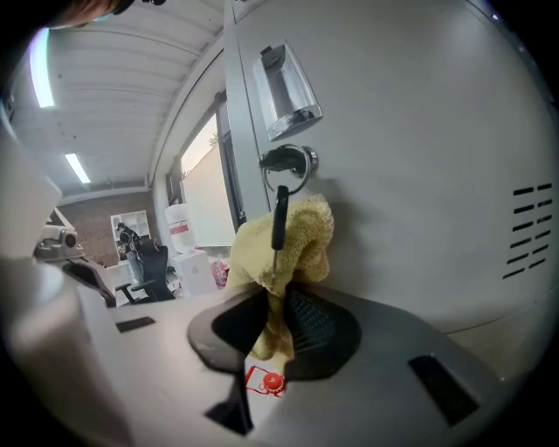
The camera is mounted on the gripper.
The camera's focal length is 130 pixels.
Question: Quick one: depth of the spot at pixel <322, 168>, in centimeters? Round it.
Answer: Roughly 8 centimeters from the viewpoint.

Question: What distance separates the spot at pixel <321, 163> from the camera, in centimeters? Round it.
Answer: About 8 centimeters from the camera.

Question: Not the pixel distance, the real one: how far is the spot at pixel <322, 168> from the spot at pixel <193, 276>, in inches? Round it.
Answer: Around 53 inches, point to point.

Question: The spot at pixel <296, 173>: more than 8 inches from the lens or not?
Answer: no

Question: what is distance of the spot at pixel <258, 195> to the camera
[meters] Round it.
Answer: Depth: 0.11 meters.

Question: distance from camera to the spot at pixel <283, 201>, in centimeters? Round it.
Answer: Its depth is about 8 centimeters.

